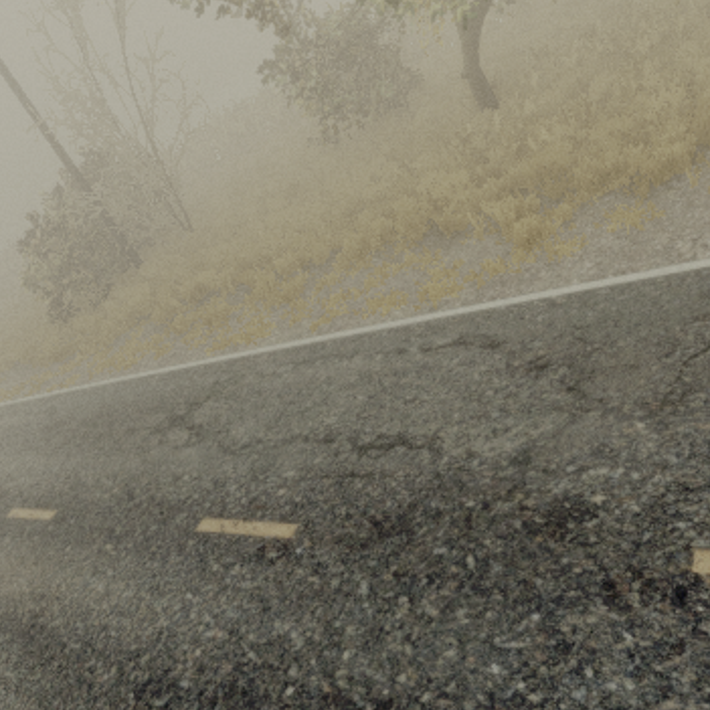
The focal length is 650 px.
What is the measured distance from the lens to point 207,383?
1047cm

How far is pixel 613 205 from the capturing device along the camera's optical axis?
899 centimetres

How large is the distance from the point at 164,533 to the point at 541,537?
4.51 metres

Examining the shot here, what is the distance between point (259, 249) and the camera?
48.7 ft

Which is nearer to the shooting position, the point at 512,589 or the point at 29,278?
the point at 512,589

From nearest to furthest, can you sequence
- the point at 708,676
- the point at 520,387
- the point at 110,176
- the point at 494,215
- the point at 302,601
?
the point at 708,676
the point at 302,601
the point at 520,387
the point at 494,215
the point at 110,176

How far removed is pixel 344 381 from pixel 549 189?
4121mm

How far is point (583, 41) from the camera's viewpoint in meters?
13.8

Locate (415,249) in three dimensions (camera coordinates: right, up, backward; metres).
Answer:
(0.95, 1.67, -11.06)

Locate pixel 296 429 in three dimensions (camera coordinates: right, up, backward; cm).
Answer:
(-74, -94, -784)

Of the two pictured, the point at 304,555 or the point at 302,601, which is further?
the point at 304,555

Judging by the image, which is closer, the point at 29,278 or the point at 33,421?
the point at 33,421

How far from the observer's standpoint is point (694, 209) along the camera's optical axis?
26.2 ft

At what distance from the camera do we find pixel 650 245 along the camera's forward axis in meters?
7.84

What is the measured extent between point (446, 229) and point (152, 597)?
7.15 m

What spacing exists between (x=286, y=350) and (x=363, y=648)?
5.83 metres

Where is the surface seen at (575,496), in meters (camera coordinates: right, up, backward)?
(1.68, -1.11, -5.05)

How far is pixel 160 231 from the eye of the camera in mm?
21506

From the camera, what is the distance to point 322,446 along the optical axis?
728cm

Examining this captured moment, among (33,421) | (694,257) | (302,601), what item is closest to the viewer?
(302,601)

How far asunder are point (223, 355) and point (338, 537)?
6037mm

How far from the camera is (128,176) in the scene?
814 inches

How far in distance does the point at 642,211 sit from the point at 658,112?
7.36 ft
